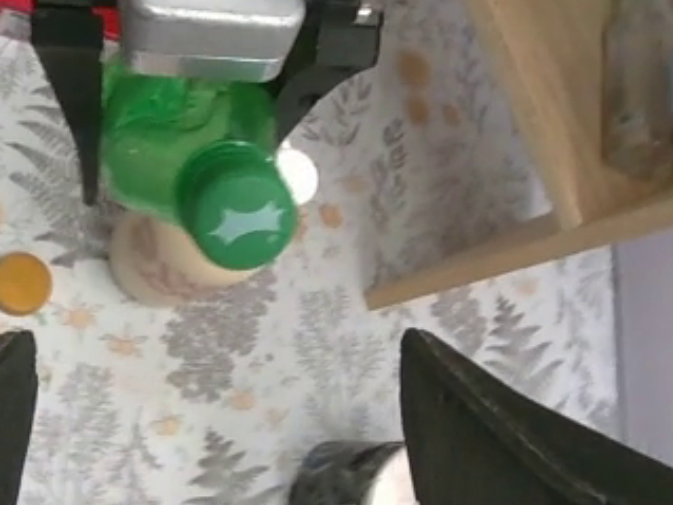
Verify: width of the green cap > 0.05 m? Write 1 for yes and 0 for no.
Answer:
0
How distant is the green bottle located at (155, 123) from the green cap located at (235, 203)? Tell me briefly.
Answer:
Around 0.071 m.
